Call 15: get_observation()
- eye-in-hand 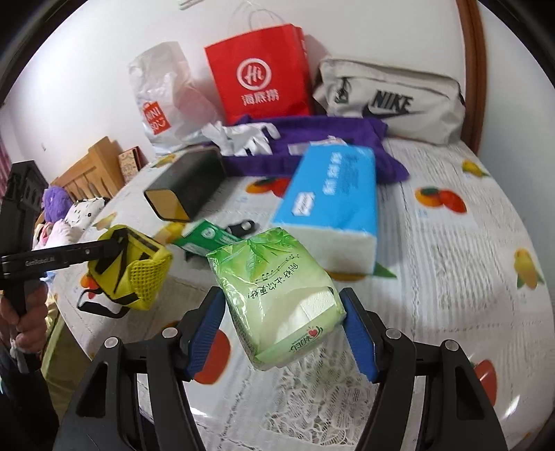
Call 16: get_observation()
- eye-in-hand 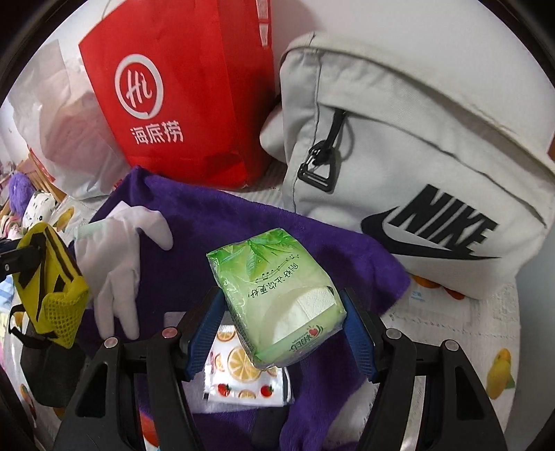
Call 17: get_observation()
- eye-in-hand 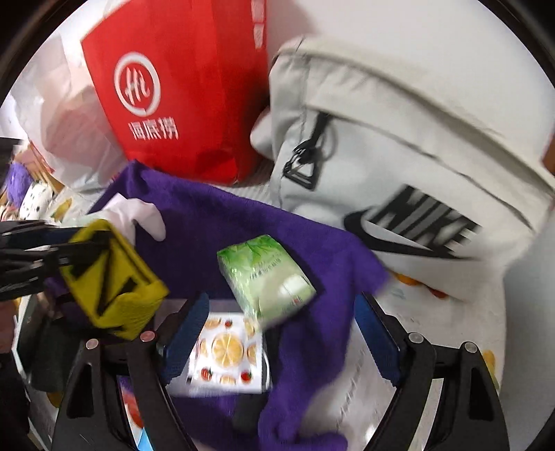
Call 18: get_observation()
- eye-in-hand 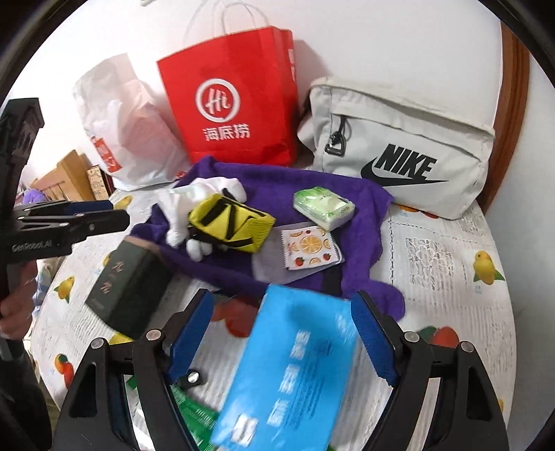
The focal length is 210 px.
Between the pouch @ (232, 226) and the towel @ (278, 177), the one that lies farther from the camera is the towel.
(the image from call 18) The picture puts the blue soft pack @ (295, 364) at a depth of 5.4 inches.
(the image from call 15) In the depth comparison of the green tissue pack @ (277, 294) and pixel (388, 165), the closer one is the green tissue pack @ (277, 294).
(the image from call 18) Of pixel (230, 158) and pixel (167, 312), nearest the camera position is pixel (167, 312).
